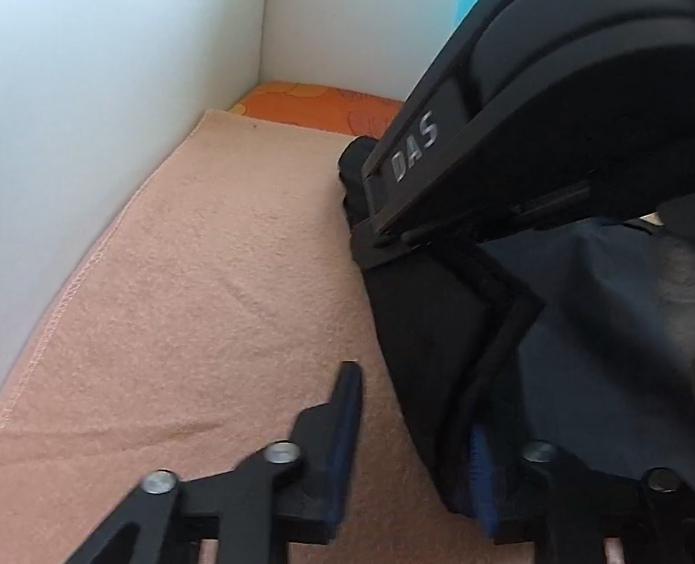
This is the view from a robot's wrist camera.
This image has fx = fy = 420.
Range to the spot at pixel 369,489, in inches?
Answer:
~5.5 in
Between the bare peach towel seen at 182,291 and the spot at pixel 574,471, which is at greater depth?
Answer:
The bare peach towel seen at 182,291
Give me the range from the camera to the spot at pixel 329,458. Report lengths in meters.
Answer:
~0.082 m
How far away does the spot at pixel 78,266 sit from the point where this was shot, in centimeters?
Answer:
~17.8 cm
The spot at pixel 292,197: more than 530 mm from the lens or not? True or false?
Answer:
False
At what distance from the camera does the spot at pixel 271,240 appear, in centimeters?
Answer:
~22.2 cm
